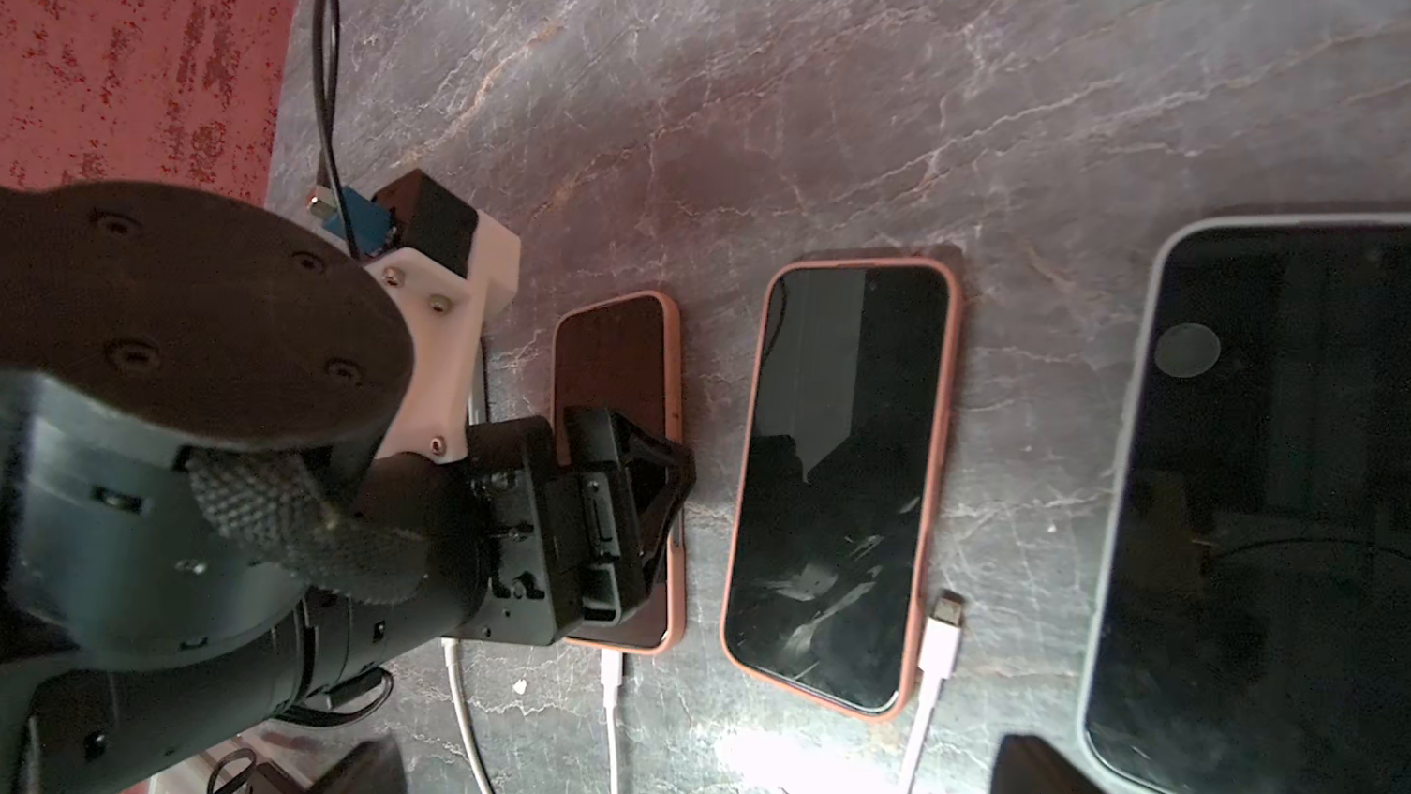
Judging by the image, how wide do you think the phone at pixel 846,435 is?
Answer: ~7.5 cm
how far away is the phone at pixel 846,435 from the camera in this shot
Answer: ~23.2 cm
